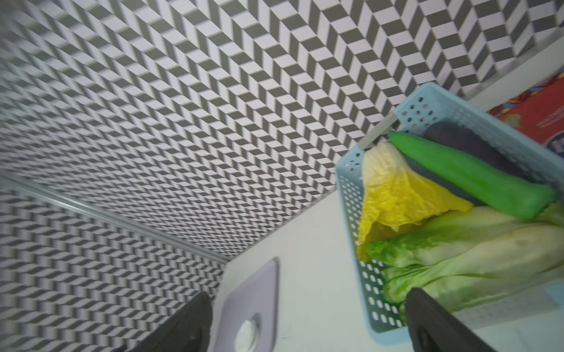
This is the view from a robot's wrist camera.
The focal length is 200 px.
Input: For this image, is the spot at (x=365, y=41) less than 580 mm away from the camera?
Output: yes
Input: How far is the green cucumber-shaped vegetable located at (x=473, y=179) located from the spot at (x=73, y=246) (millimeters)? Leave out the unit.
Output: 1022
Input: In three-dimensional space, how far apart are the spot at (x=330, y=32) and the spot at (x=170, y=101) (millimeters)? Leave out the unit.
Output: 324
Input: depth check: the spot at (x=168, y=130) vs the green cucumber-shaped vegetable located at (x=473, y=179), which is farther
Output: spot at (x=168, y=130)
